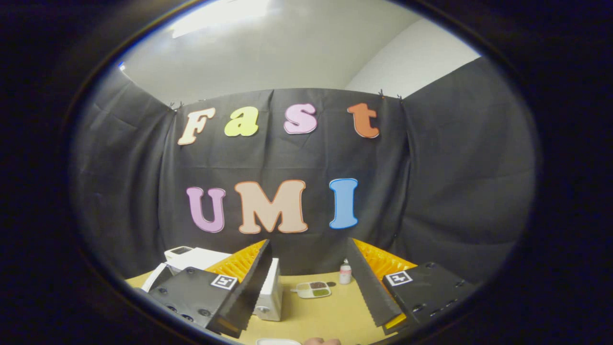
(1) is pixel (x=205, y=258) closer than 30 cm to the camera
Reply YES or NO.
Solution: NO
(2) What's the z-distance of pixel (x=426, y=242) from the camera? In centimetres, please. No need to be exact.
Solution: about 59 cm
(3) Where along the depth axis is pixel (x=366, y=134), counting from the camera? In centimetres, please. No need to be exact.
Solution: about 88 cm
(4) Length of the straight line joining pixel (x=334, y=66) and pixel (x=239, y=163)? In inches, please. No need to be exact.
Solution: about 73 in
